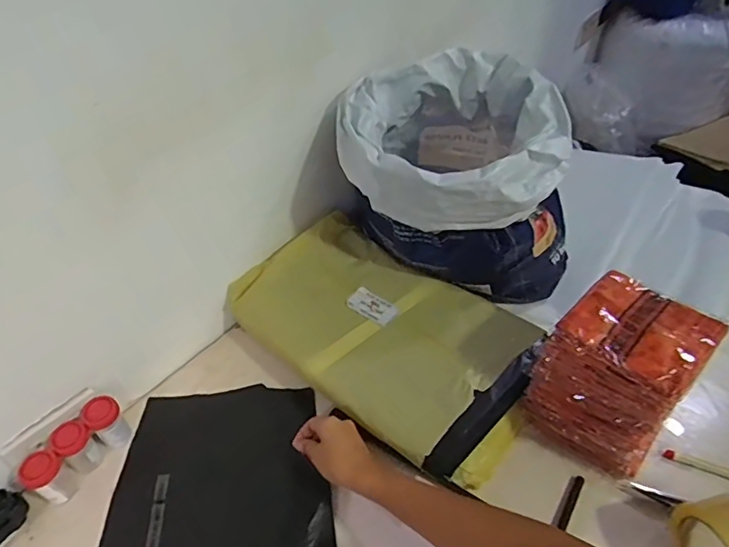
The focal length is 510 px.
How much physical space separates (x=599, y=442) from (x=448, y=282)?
0.289 metres

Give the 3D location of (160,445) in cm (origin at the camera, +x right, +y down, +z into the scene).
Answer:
(-27.6, 23.3, 68.2)

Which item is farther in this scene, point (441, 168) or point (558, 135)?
point (441, 168)

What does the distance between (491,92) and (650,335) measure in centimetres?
40.8

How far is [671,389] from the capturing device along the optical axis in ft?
1.626

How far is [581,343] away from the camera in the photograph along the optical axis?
544 millimetres

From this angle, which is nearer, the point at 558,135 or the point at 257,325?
the point at 558,135

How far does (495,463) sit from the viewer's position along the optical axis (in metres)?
0.624

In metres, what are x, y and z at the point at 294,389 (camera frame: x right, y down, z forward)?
(-0.099, 0.164, 0.723)

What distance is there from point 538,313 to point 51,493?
2.299 ft

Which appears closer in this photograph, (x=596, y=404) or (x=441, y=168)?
(x=596, y=404)

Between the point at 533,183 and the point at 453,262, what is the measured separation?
0.521 feet

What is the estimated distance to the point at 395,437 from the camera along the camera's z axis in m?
0.615

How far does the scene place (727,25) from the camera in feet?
4.136

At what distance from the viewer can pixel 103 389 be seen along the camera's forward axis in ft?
2.307

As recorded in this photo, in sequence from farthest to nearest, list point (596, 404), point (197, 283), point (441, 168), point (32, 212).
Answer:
point (441, 168), point (197, 283), point (32, 212), point (596, 404)

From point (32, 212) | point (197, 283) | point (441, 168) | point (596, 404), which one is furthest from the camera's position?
point (441, 168)

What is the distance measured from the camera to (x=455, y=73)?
2.553ft

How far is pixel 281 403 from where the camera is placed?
0.713 metres

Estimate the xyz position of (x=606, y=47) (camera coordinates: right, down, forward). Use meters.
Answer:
(0.663, -0.620, 1.446)

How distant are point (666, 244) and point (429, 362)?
0.549 meters

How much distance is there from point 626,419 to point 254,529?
430 mm

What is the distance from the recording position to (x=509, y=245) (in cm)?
70.6
